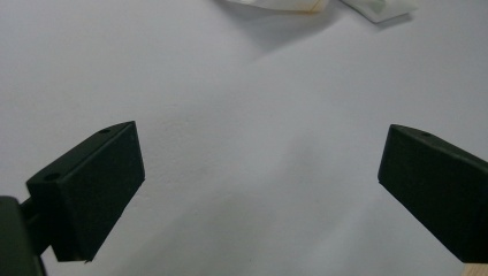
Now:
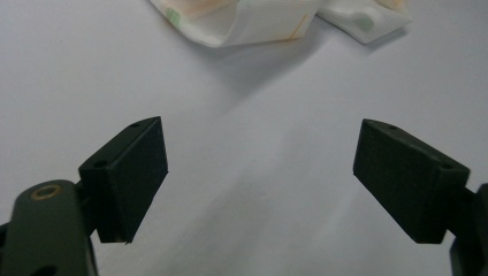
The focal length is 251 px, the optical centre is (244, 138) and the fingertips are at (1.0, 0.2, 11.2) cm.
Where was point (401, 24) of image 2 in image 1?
[407, 10]
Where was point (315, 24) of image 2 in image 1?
[333, 3]
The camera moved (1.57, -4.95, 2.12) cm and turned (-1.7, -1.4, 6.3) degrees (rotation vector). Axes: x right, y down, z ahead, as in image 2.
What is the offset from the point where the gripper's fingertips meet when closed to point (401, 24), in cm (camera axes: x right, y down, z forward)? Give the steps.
In image 1: (407, 10)
Lens distortion: small
Corrected for the turn = (407, 10) rotated by (1.7, 1.4, -6.3) degrees = (403, -20)
Disparity in y = -20 - 24 = -44 px
Pixels from centre = -20 - 138 = -158 px
Depth = (focal length × move down - pixels from centre × move ahead) / disparity = (251 × (-4.95) - (-158) × 2.12) / (-44) = (-1242.45 - (-334.96)) / (-44) = -907.49 / (-44) = 20.6 cm
Right of the camera ≈ 13.0 cm
Down from the camera ≈ -9.5 cm
From the fingertips = (right, down, depth) - fingertips = (13.0, -9.5, 20.6) - (1.0, 0.2, 11.2) = (12.0, -9.7, 9.4) cm
Is that point where the fingertips would close? no
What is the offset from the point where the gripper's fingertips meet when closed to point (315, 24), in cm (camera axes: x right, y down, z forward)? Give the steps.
In image 1: (333, 3)
Lens distortion: small
Corrected for the turn = (333, 3) rotated by (1.7, 1.4, -6.3) degrees = (325, -18)
Disparity in y = -18 - 24 = -42 px
Pixels from centre = -18 - 138 = -156 px
Depth = (focal length × move down - pixels from centre × move ahead) / disparity = (251 × (-4.95) - (-156) × 2.12) / (-42) = (-1242.45 - (-330.72)) / (-42) = -911.73 / (-42) = 21.7 cm
Right of the camera = (x - centre x) × depth / focal length = (315 - 244) × 21.7 / 251 = 6.1 cm
Down from the camera = (y - centre y) × depth / focal length = (24 - 138) × 21.7 / 251 = -9.9 cm
From the fingertips = (right, down, depth) - fingertips = (6.1, -9.9, 21.7) - (1.0, 0.2, 11.2) = (5.1, -10.1, 10.5) cm
Is that point where the fingertips would close? no
